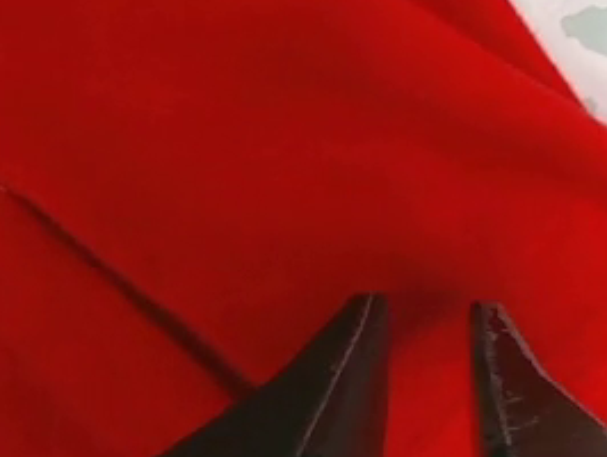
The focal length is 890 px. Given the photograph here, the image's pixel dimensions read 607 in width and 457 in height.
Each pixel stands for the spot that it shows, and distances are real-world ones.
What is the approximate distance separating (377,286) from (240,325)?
24 millimetres

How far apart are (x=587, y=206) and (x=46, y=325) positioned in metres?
0.091

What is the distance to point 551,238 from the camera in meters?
0.155

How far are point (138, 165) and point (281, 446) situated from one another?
6.4 cm

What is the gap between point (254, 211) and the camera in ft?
0.479

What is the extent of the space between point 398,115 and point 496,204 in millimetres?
25

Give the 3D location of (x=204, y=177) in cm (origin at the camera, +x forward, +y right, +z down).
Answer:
(14.2, -1.5, -0.8)

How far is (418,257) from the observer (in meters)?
0.153

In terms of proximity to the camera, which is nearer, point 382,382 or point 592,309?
point 382,382

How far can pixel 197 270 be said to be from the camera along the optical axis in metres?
0.149

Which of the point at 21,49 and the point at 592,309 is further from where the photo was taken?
the point at 592,309

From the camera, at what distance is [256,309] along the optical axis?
153mm

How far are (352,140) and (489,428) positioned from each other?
6.4 cm

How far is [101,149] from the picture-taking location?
0.454ft

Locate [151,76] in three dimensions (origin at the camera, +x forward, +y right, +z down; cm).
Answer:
(13.5, -2.2, -2.2)

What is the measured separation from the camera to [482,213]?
0.151 metres

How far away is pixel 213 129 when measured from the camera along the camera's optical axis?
5.50 inches

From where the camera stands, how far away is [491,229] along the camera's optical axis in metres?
0.153

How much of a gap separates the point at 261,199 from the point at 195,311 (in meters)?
0.022

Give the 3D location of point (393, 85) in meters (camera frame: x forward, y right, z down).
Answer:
(0.138, 0.014, -0.022)

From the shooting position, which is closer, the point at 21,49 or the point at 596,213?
the point at 21,49
